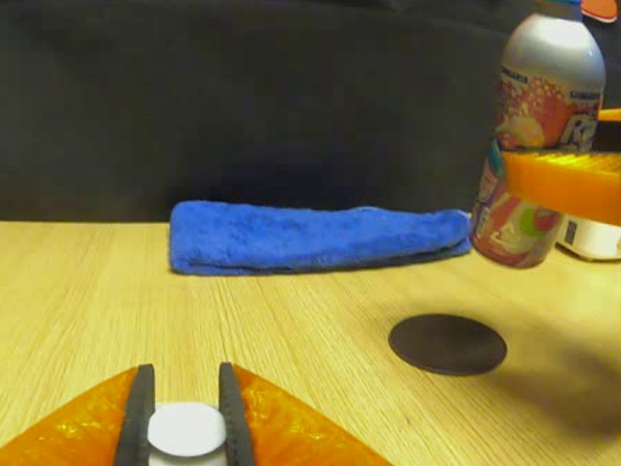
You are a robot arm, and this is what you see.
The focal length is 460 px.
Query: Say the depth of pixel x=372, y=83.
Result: Around 55.4 centimeters.
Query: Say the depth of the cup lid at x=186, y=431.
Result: Around 10.7 centimeters.
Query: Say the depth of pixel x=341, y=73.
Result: Around 53.9 centimeters.
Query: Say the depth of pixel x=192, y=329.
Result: Around 35.1 centimeters.
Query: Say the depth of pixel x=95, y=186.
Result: Around 54.2 centimeters.
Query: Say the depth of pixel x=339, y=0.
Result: Around 48.9 centimeters.
